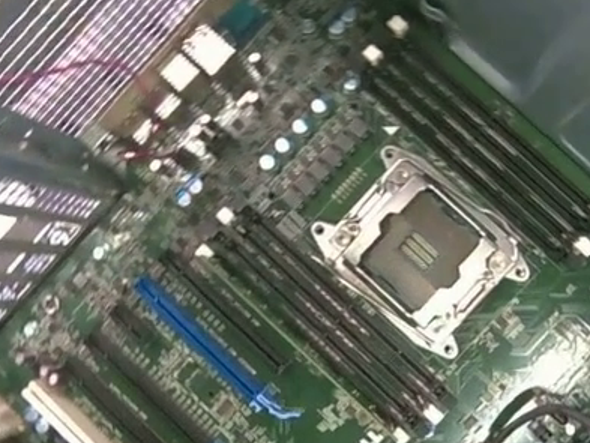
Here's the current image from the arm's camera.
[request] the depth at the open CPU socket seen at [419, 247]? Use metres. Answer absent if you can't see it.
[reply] 0.312 meters
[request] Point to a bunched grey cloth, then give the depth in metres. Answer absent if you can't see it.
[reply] absent
